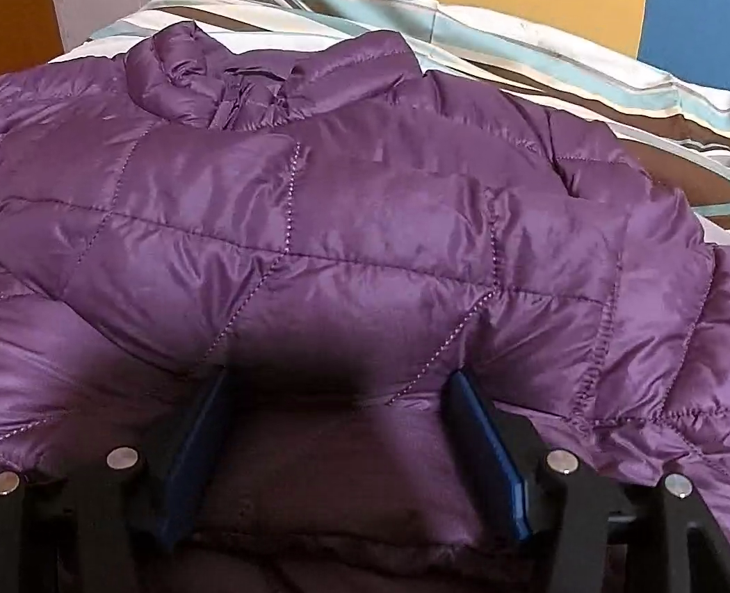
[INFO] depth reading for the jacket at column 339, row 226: 0.106 m
